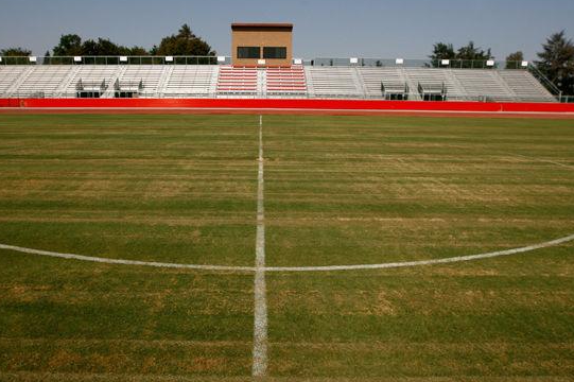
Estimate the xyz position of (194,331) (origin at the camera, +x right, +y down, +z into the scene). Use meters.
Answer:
(-0.96, 1.46, 4.81)

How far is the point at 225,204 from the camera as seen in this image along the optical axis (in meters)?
9.81

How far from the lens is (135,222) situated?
8.45 m

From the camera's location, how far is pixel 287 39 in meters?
60.1

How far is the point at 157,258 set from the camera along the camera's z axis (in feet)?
22.2

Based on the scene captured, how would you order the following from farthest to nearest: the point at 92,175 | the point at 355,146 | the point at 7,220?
the point at 355,146
the point at 92,175
the point at 7,220

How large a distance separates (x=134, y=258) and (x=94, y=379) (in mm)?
2898

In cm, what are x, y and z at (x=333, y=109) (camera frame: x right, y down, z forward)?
(466, -820, 4756)

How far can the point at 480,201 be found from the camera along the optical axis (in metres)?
10.6

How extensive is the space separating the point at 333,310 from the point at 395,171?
9.01 metres

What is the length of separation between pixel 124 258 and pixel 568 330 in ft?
18.4

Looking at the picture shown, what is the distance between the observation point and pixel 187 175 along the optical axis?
12.6 meters

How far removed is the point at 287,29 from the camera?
2347 inches

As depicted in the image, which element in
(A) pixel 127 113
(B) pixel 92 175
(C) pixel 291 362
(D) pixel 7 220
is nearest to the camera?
(C) pixel 291 362

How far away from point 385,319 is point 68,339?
3.34 meters

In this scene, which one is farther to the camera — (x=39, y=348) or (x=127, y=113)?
(x=127, y=113)

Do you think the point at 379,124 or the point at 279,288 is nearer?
the point at 279,288

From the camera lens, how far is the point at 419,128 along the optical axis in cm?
2711

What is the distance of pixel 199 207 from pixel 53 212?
2853mm

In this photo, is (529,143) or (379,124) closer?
(529,143)

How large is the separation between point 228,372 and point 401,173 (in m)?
10.3

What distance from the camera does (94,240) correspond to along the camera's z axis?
7.47m

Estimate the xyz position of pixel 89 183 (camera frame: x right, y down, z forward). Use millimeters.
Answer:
(-4941, -199, 11460)
